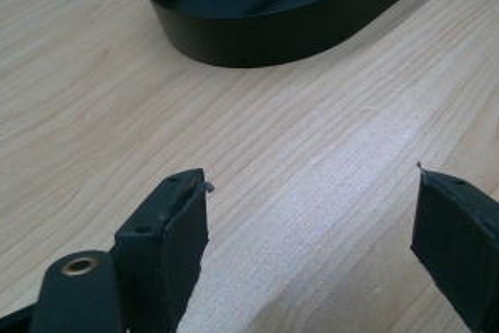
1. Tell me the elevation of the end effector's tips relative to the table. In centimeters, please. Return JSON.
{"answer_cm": 2.8}
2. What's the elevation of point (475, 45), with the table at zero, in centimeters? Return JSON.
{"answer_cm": 0.0}
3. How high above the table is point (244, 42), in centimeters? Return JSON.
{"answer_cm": 1.5}
